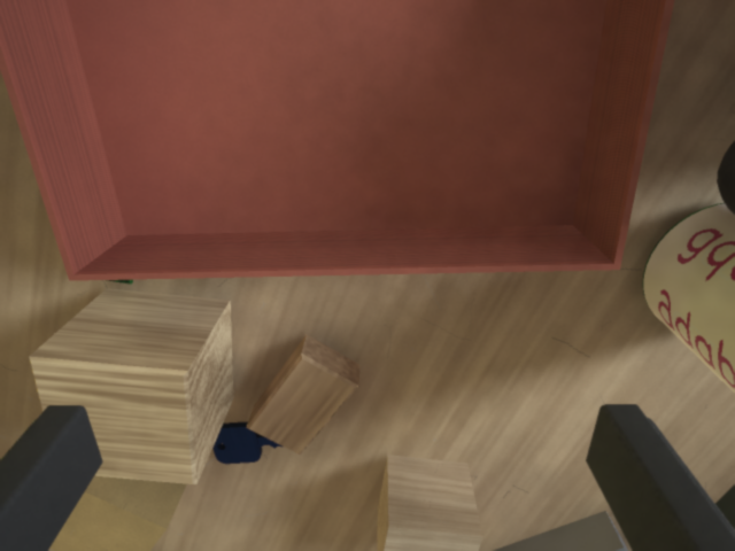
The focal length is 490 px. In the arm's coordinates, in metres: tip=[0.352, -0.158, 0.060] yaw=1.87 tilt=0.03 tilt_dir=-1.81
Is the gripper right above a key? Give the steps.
Key: at (239, 444)
Where the gripper would land: (363, 237)
Gap right in the image ≈ -0.058 m
Gap up in the image ≈ -0.101 m
Image right, in the arm's axes = (cos(yaw), sin(yaw)) = (cos(1.87), sin(1.87)) = (-0.295, 0.956)
Image up, in the arm's axes = (-sin(yaw), cos(yaw)) = (-0.956, -0.295)
Move = gap right × image right + gap up × image up = -0.058 × (-0.295, 0.956) + (-0.101) × (-0.956, -0.295) = (0.114, -0.026) m
New position = tip + move = (0.352, -0.158) + (0.114, -0.026) = (0.466, -0.184) m
Length of the move = √(0.114² + (-0.026)²) = 0.117 m
Lined up (within 0.02 m)? 0.117 ≥ 0.02, so no
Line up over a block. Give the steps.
Block: at (120, 515)
Where the gripper would land: (363, 237)
Gap right in the image ≈ -0.098 m
Gap up in the image ≈ -0.103 m
Image right, in the arm's axes = (cos(yaw), sin(yaw)) = (cos(1.87), sin(1.87)) = (-0.295, 0.956)
Image up, in the arm's axes = (-sin(yaw), cos(yaw)) = (-0.956, -0.295)
Move = gap right × image right + gap up × image up = -0.098 × (-0.295, 0.956) + (-0.103) × (-0.956, -0.295) = (0.127, -0.063) m
New position = tip + move = (0.352, -0.158) + (0.127, -0.063) = (0.479, -0.221) m
Length of the move = √(0.127² + (-0.063)²) = 0.142 m
Lined up already (within 0.02 m)? 0.142 ≥ 0.02, so no
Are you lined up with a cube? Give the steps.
Cube: at (144, 380)
Where the gripper would land: (363, 237)
Gap right in the image ≈ -0.069 m
Gap up in the image ≈ -0.029 m
Image right, in the arm's axes = (cos(yaw), sin(yaw)) = (cos(1.87), sin(1.87)) = (-0.295, 0.956)
Image up, in the arm's axes = (-sin(yaw), cos(yaw)) = (-0.956, -0.295)
Move = gap right × image right + gap up × image up = -0.069 × (-0.295, 0.956) + (-0.029) × (-0.956, -0.295) = (0.048, -0.057) m
New position = tip + move = (0.352, -0.158) + (0.048, -0.057) = (0.400, -0.215) m
Length of the move = √(0.048² + (-0.057)²) = 0.075 m
Lined up (within 0.02 m)? 0.075 ≥ 0.02, so no
